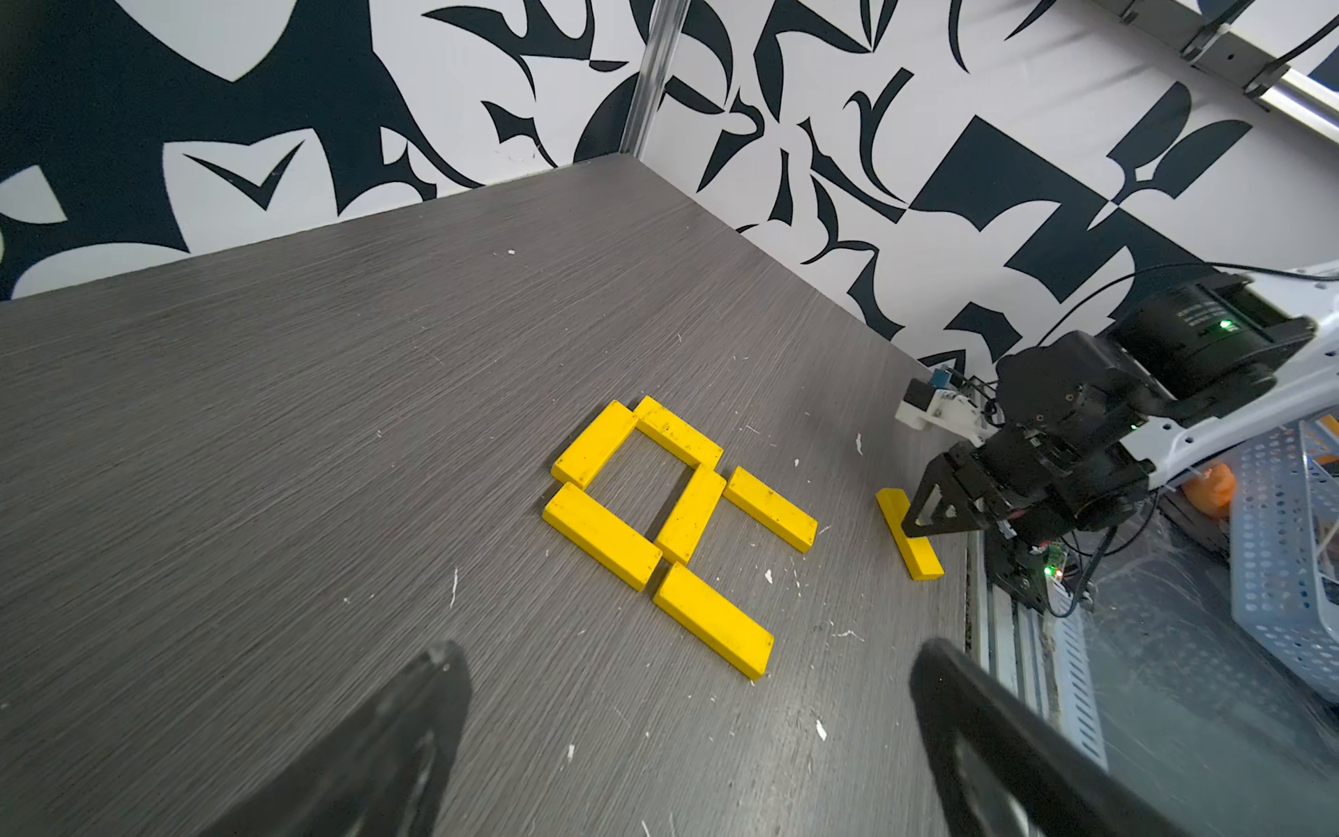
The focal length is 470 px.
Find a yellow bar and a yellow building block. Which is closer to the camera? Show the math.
Yellow bar: at (681, 533), depth ≈ 37.0 cm
Yellow building block: at (699, 608), depth ≈ 33.6 cm
Compare the depths: 33.6 < 37.0
Closer to the camera: yellow building block
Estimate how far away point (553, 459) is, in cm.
38.4
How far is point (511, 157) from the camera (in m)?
0.626
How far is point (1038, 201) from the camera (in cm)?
65.9
